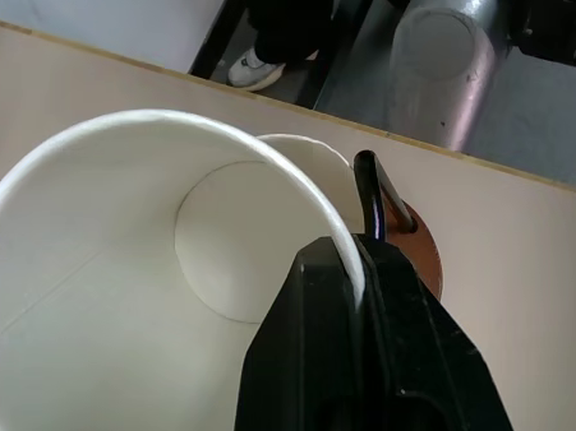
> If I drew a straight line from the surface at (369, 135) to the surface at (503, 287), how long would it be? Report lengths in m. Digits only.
0.105
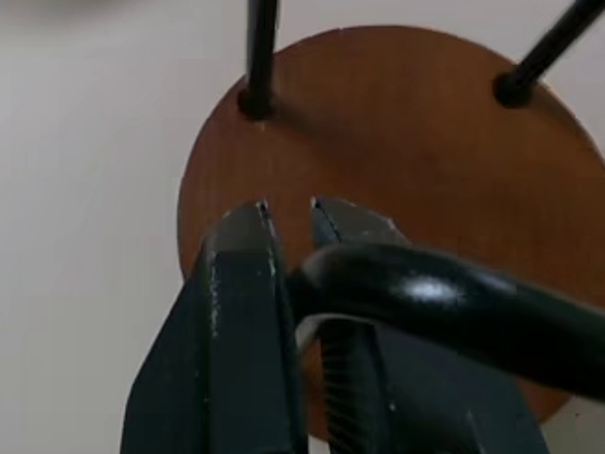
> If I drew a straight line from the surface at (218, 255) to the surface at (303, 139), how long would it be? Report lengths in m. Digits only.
0.070
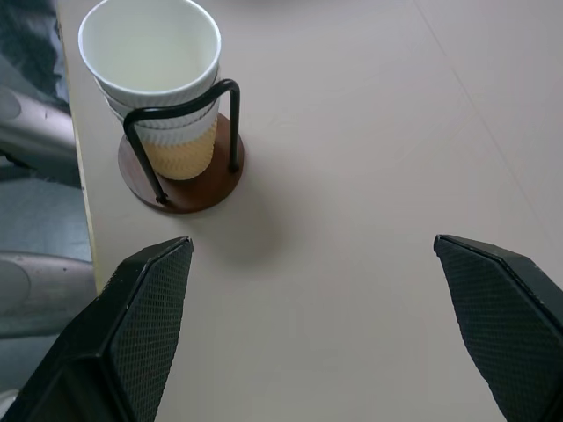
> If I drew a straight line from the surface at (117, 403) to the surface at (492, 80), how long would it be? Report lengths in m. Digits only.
0.475
